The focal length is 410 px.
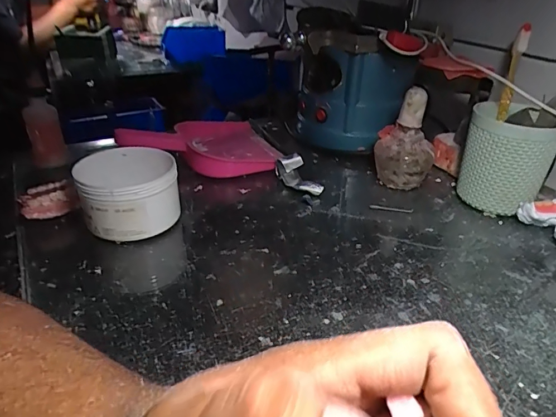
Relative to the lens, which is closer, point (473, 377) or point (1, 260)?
point (473, 377)

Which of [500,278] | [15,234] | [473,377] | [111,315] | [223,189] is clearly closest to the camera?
[473,377]

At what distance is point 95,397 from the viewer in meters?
0.170

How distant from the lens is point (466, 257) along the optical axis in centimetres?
38.9

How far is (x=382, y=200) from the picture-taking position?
0.478 meters

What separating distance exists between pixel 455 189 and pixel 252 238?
0.274 metres

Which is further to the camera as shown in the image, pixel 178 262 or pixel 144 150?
pixel 144 150

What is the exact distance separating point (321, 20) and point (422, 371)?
488 mm

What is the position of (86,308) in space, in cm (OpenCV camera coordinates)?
(-14.8, 7.8, 33.0)

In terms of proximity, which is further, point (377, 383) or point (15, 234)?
point (15, 234)

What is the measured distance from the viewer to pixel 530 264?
1.257 ft

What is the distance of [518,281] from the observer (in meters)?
0.361

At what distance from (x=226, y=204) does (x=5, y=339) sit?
28.5 centimetres

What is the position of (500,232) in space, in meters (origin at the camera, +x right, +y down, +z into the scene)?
(0.244, 0.026, 0.433)

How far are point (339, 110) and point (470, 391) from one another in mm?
496

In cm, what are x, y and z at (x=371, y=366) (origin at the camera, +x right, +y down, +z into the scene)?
(2.7, 4.6, 11.8)

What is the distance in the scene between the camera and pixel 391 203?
0.477m

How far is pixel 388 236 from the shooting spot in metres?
0.418

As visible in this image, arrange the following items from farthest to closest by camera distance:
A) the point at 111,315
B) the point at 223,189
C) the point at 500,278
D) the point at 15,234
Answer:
the point at 223,189, the point at 15,234, the point at 500,278, the point at 111,315

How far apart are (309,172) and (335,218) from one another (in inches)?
4.60

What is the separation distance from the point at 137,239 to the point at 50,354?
214mm

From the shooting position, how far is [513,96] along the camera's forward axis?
45.9 centimetres

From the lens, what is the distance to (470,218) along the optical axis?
0.455 meters
